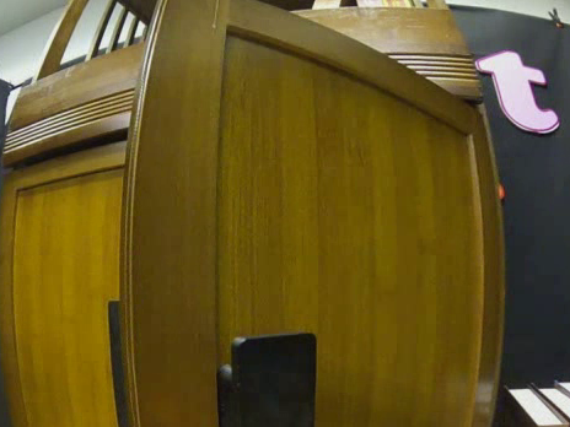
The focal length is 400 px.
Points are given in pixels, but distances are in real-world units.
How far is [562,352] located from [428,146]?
75.6 cm

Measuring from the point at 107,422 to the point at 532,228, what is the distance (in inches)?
35.61

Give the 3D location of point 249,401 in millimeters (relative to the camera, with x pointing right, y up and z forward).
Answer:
(-11, -69, 114)

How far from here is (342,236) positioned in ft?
0.690

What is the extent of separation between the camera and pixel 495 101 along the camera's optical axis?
34.31 inches

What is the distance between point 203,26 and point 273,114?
6.6 cm

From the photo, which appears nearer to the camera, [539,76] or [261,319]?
[261,319]

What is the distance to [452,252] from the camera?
0.273 metres

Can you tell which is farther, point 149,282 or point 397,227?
point 397,227

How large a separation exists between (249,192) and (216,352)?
82 millimetres

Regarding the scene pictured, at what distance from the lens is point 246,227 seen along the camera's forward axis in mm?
174

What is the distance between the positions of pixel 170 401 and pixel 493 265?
27.8 centimetres

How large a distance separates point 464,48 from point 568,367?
79.0 centimetres

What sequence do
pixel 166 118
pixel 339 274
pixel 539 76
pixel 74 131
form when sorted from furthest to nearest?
pixel 539 76, pixel 74 131, pixel 339 274, pixel 166 118

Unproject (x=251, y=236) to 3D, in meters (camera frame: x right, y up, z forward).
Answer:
(-0.015, -0.011, 0.175)

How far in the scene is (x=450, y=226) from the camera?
0.907ft

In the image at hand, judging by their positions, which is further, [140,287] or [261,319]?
[261,319]

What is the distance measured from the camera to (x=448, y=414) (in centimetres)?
24.8

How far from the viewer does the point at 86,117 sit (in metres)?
0.418

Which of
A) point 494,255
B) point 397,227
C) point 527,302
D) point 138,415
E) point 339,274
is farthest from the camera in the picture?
point 527,302

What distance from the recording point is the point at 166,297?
145 millimetres

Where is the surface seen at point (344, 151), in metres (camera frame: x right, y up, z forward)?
(0.034, 0.042, 0.224)

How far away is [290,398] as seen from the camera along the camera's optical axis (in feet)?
0.403
